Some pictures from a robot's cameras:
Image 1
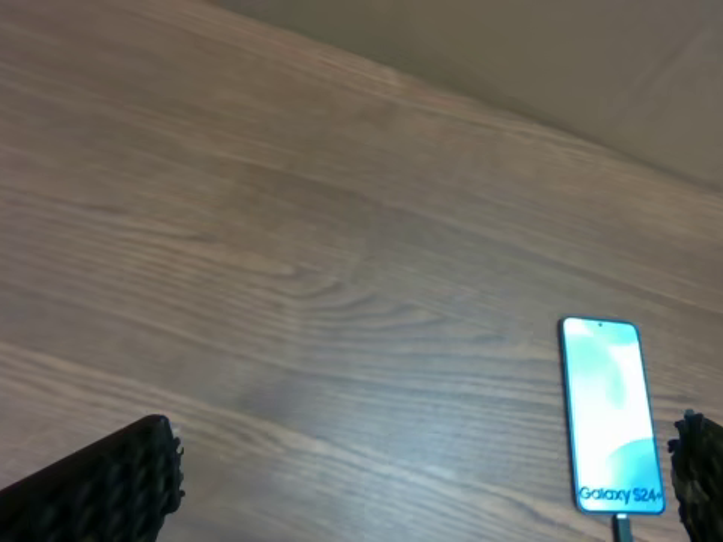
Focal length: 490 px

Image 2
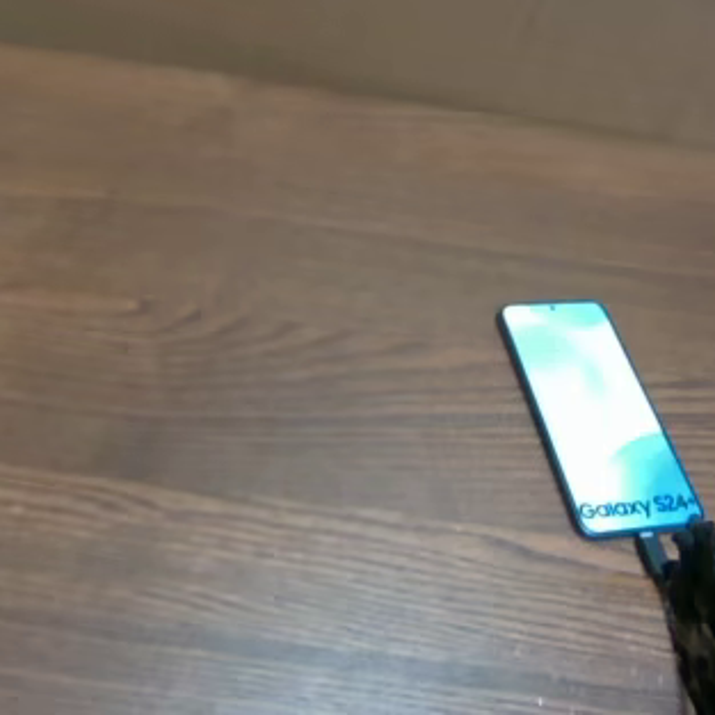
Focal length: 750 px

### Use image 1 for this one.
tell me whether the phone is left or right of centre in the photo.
Right.

